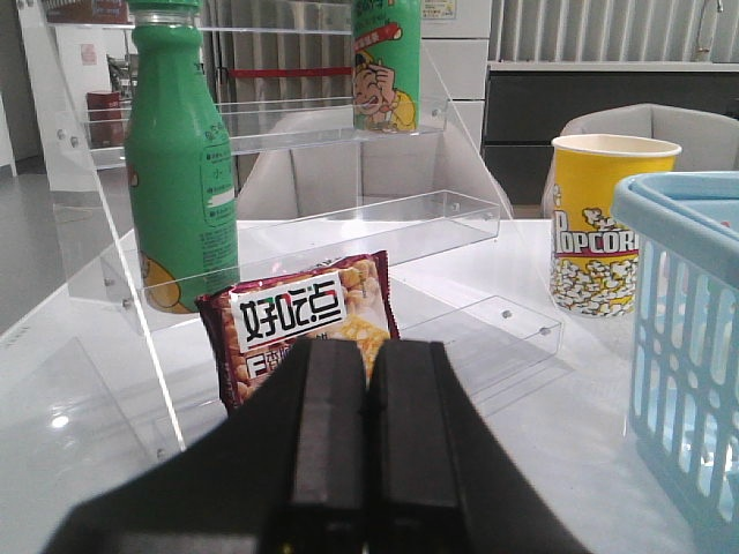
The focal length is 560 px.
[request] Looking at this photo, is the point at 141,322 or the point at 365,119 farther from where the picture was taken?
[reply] point at 365,119
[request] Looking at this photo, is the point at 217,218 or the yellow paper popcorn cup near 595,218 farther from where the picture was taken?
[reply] yellow paper popcorn cup near 595,218
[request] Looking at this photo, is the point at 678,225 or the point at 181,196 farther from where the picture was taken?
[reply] point at 181,196
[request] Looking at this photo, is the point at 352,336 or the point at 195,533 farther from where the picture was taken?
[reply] point at 352,336
